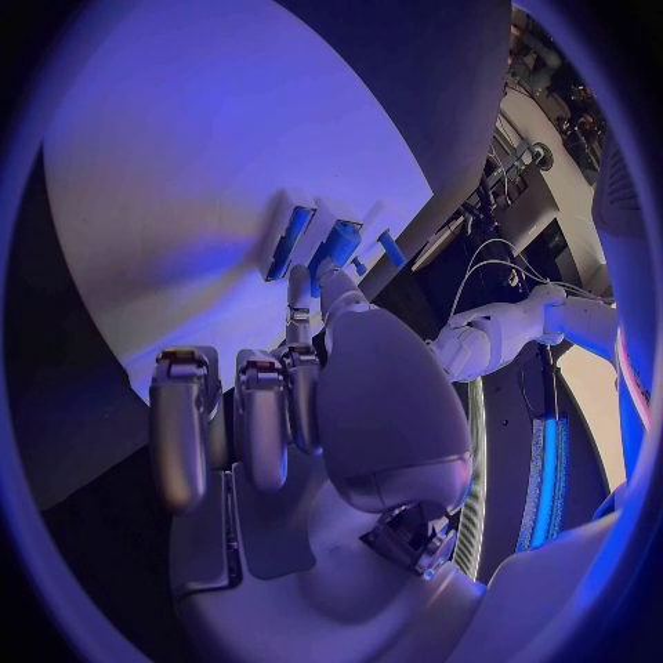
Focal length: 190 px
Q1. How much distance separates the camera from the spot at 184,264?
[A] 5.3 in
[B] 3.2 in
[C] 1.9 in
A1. [B]

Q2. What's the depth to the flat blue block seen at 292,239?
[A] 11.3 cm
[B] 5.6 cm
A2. [A]

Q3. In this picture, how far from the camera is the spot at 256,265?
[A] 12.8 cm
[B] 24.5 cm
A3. [A]

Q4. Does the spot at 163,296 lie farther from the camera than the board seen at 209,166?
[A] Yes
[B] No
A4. [A]

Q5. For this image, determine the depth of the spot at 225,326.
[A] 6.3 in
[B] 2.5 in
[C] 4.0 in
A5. [A]

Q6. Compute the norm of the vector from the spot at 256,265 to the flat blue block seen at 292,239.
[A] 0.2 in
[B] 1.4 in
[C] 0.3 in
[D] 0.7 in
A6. [B]

